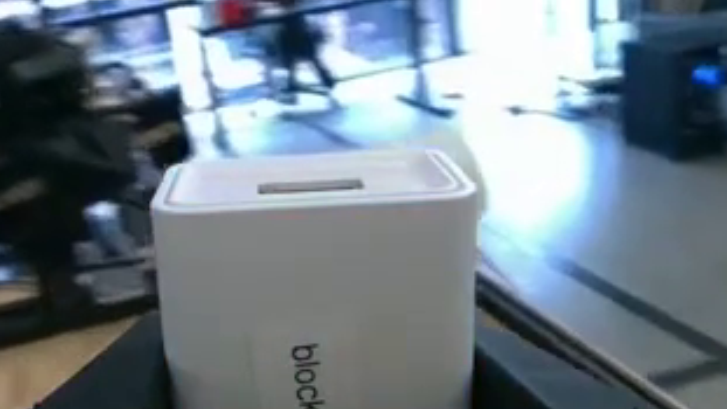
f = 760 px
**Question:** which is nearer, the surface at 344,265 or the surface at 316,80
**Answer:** the surface at 344,265

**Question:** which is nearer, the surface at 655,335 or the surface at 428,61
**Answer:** the surface at 655,335

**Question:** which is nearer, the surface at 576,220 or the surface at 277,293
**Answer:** the surface at 277,293

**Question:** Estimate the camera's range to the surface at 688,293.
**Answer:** 2.36 meters

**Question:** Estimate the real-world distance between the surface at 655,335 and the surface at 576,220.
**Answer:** 0.83 meters

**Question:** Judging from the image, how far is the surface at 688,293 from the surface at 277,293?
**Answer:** 2.48 meters

